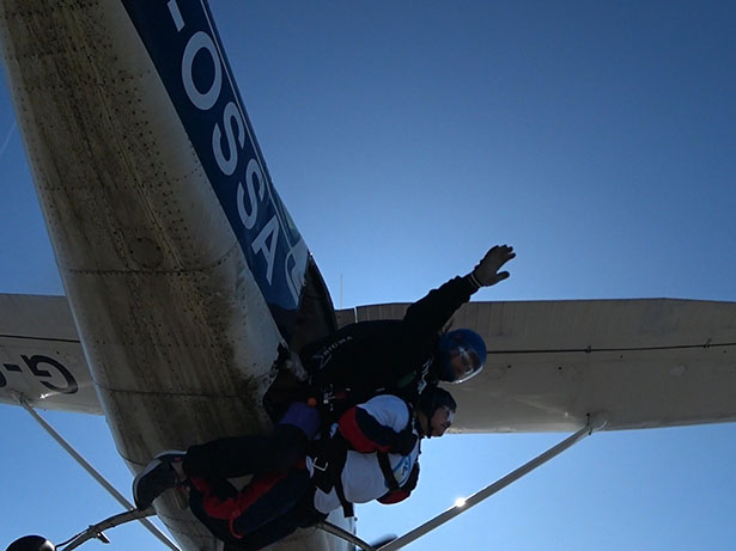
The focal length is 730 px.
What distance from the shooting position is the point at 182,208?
139 inches

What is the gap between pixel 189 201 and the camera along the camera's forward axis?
11.7 feet

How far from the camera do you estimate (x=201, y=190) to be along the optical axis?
11.9 feet

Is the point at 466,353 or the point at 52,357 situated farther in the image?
the point at 52,357

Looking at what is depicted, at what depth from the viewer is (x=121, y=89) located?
316 centimetres

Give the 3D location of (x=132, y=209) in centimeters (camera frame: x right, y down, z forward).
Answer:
(-113, -32, 347)

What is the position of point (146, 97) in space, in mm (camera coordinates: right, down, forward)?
(-987, -794, 3219)

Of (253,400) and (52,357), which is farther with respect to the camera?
(52,357)

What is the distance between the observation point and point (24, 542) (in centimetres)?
406

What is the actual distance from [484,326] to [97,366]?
3.28m

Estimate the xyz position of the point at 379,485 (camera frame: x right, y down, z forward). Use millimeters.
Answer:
(68, 1209, 4183)

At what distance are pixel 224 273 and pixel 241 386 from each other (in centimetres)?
75

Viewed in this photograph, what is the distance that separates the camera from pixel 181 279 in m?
3.76

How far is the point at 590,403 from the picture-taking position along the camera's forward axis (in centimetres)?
688

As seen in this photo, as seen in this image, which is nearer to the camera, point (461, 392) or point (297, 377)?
point (297, 377)

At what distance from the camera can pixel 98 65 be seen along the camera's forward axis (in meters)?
3.08

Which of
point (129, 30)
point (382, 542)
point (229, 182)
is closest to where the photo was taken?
point (129, 30)

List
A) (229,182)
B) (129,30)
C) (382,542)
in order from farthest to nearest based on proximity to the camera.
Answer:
(382,542) → (229,182) → (129,30)

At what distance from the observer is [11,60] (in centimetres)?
313

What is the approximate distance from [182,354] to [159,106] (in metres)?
1.45

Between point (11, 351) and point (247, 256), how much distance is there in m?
3.82

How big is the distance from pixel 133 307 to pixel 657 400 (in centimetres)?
498

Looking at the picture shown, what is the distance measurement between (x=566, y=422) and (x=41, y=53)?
5.87m
